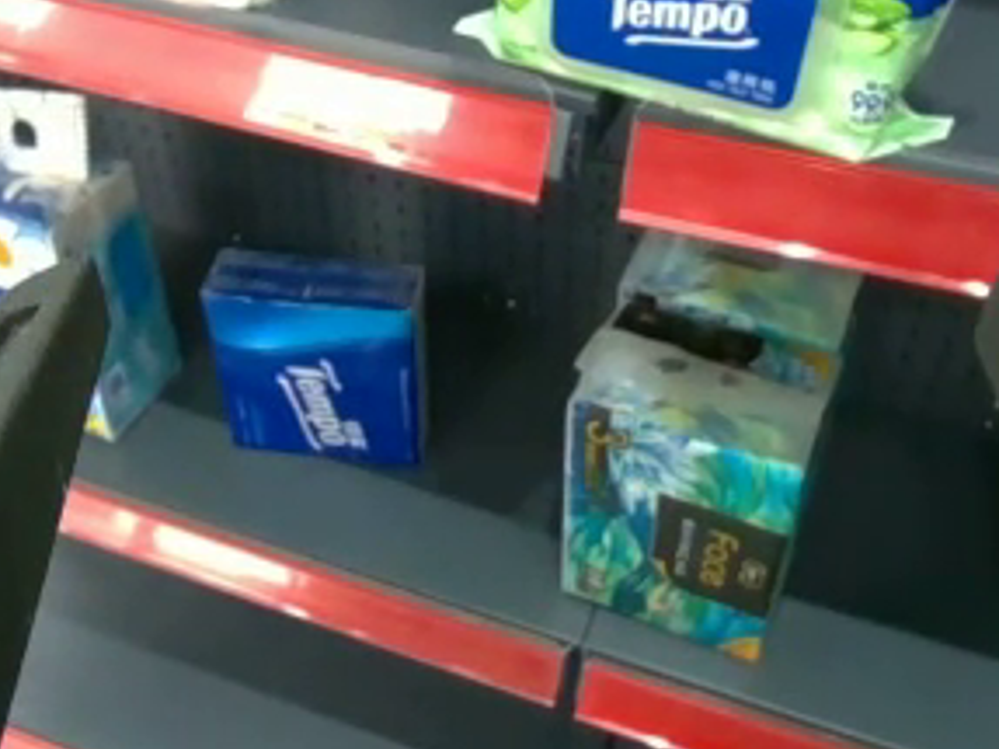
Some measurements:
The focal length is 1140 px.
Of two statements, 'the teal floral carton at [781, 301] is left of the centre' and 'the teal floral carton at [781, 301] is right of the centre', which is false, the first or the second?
the first

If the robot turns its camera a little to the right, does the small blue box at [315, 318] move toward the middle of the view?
no

